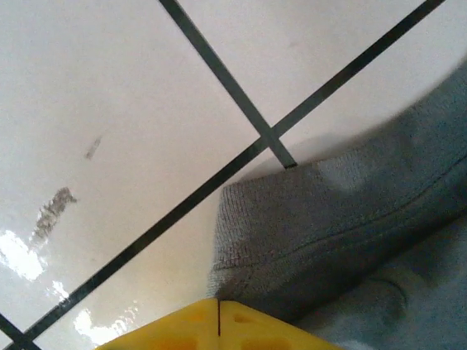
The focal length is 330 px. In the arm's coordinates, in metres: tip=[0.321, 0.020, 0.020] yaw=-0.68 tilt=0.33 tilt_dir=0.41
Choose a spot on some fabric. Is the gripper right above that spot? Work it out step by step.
Fabric: pixel (352, 246)
Where the gripper would land: (211, 299)
Offset right in the picture ≈ 0.045 m
Offset up in the picture ≈ 0.017 m
Picture right, in the arm's axes = (cos(yaw), sin(yaw)) = (cos(-0.68), sin(-0.68)) = (0.778, -0.629)
Picture up, in the arm's axes = (-sin(yaw), cos(yaw)) = (0.629, 0.778)
Move = offset right × picture right + offset up × picture up = 0.045 × (0.778, -0.629) + 0.017 × (0.629, 0.778) = (0.046, -0.015) m
Goal = tip + move = (0.321, 0.020) + (0.046, -0.015) = (0.367, 0.005) m
Length of the move = √(0.046² + (-0.015)²) = 0.048 m
Lined up (within 0.02 m)? 0.048 ≥ 0.02, so no
